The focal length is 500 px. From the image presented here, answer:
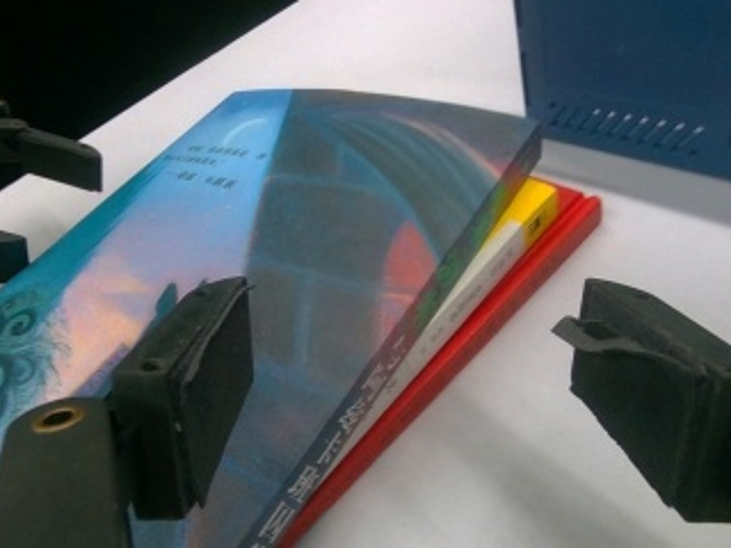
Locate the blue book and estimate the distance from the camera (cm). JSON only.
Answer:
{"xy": [318, 240], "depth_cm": 16.4}

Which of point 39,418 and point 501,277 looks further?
point 501,277

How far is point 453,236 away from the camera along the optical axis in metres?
0.150

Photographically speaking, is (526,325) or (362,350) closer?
(362,350)

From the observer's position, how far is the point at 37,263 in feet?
0.657

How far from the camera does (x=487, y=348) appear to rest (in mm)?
164

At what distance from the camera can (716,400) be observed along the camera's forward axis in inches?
2.49

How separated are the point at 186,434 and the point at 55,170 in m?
0.251

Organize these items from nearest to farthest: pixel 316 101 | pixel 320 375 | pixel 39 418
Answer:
pixel 39 418 → pixel 320 375 → pixel 316 101

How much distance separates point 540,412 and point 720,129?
11.7cm

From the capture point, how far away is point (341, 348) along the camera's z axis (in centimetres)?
13.5

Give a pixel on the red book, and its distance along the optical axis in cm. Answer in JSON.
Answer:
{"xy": [524, 268], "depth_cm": 16.7}

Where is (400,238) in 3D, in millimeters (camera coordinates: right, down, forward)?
(11, -11, 155)

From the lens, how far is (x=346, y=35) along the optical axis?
1.317 feet

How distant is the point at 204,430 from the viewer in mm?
73

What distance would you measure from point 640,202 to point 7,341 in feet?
0.770

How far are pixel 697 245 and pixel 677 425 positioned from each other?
0.123 metres

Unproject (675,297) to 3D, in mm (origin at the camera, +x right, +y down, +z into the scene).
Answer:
(98, 8, 155)

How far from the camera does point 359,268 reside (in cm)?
15.2
